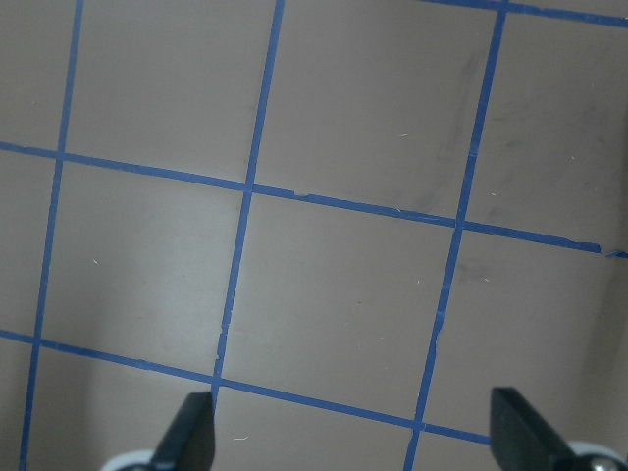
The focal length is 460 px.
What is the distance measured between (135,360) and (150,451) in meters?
0.119

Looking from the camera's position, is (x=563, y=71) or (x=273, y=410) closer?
(x=563, y=71)

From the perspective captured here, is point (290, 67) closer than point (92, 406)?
Yes

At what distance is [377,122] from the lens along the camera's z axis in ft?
1.683

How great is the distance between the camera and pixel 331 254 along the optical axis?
0.529 metres

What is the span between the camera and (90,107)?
549mm

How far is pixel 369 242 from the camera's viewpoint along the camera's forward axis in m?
0.523

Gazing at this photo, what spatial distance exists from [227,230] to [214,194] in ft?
0.146

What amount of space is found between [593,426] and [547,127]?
338mm

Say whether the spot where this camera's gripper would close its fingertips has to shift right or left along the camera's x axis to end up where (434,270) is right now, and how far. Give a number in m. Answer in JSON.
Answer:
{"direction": "right", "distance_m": 0.123}

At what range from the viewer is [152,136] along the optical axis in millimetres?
543

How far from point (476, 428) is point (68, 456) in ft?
1.685

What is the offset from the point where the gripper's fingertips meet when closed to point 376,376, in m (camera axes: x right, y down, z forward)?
(0.059, 0.105, 0.373)

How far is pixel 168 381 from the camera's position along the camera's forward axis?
0.563m

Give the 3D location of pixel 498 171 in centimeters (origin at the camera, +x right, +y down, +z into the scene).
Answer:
(20.2, -7.3, 50.2)

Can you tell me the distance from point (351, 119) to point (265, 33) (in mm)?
139

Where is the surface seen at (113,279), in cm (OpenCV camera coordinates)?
(-24.9, 5.2, 56.2)

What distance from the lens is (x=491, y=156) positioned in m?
0.502

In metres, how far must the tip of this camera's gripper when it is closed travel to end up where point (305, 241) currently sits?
0.375

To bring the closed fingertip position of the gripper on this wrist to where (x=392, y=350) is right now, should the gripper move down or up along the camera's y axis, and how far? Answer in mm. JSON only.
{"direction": "down", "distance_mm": 74}

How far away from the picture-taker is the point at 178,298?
0.554 metres

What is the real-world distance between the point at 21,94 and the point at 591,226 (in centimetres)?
68.6

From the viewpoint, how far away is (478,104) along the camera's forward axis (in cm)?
49.9

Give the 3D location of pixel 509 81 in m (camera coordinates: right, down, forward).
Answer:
(0.211, -0.168, 0.494)

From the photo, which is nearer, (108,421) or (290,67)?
(290,67)
